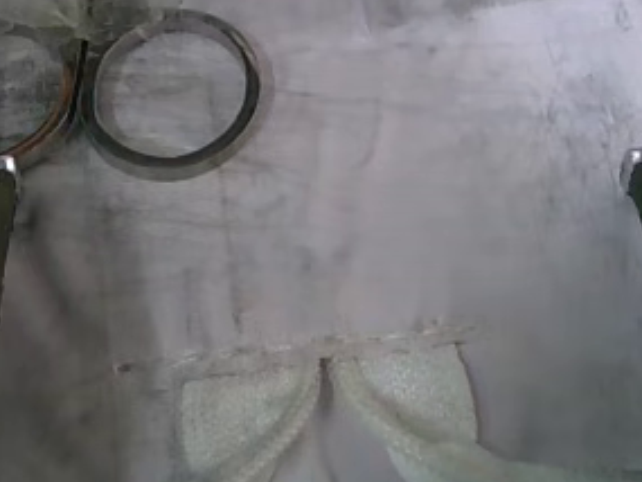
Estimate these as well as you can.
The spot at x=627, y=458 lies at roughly 8.9 cm from the camera.
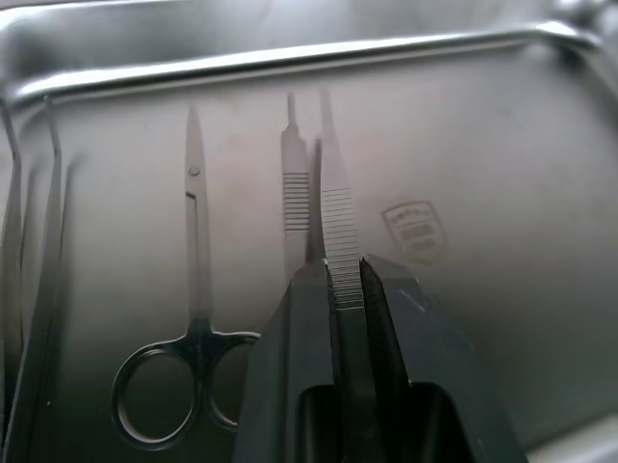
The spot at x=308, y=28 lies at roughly 14.1 cm from the camera.
